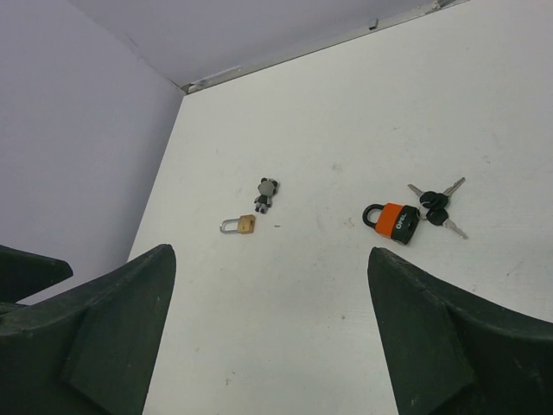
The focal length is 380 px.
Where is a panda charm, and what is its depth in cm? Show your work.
Position in the image: (269, 185)
Edge pixels: (258, 212), (271, 179)
Apparent size = sqrt((271 - 258)^2 + (212 - 179)^2) = 35 px
Real size ≈ 5.8 cm
Distance = focal length * real size / apparent size = 380 * 5.8 / 35 = 63.0 cm
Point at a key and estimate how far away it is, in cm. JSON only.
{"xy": [437, 216], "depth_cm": 44.5}
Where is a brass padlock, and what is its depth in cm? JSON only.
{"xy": [246, 220], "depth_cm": 62.8}
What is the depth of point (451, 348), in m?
0.080
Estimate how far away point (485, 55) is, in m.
0.497
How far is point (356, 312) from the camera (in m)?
0.465
